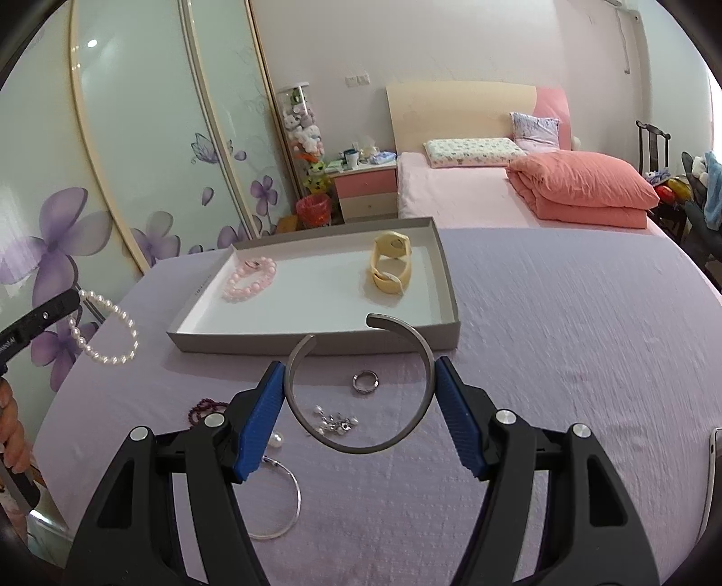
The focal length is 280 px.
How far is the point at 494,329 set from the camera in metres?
0.244

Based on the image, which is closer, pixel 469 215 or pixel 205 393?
pixel 205 393

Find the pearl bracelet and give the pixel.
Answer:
(106, 331)

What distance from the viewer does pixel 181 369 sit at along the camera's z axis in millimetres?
273

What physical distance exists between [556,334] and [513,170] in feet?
4.464

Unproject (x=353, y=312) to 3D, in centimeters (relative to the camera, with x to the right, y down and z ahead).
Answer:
(-0.8, 2.1, 29.7)

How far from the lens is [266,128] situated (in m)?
1.722

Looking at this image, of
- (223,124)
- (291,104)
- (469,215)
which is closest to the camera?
(469,215)

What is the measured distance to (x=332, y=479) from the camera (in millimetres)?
167

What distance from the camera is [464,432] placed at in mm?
74

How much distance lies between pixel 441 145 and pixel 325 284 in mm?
1709

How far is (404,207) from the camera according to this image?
1.224 metres

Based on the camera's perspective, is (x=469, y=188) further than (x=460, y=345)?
Yes

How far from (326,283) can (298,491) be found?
243mm

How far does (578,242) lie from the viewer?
321 millimetres

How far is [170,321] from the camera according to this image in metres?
0.355

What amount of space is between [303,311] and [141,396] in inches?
9.48

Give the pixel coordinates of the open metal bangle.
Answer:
(361, 444)

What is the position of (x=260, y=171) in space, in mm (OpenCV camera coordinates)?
(-679, -831, 1681)
